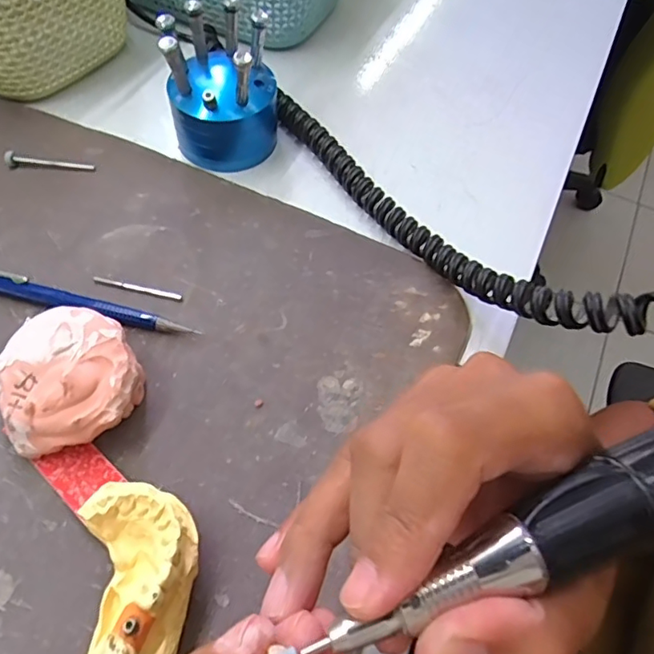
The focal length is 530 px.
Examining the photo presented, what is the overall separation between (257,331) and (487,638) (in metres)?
0.16

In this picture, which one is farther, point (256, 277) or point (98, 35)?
point (98, 35)

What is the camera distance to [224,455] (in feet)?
0.72

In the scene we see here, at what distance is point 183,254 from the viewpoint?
26.9cm

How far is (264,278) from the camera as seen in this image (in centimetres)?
26.6

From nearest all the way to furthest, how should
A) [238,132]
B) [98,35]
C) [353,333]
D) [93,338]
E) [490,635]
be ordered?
[490,635] < [93,338] < [353,333] < [238,132] < [98,35]

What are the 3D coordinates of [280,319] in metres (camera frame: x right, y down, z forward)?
(-0.022, -0.004, 0.255)

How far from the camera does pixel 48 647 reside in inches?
7.23

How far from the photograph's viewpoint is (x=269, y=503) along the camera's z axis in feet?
0.70

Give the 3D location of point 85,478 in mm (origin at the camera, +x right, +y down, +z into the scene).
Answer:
(-94, 59, 209)

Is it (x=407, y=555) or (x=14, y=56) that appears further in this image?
(x=14, y=56)

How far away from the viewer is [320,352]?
24.8 cm

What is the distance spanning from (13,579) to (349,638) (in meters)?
0.14

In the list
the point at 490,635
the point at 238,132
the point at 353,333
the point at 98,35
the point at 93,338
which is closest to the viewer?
the point at 490,635

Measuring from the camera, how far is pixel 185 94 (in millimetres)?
275

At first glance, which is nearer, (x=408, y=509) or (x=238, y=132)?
(x=408, y=509)

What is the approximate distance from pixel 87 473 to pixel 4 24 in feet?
0.76

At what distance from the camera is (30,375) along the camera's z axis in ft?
0.68

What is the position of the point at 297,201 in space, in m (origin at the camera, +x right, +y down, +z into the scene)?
(-0.016, -0.069, 0.293)

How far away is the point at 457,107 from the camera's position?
34.8 centimetres

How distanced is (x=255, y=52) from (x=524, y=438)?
0.808 feet

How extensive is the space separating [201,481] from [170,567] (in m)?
0.04

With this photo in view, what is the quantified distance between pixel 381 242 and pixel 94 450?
168 millimetres
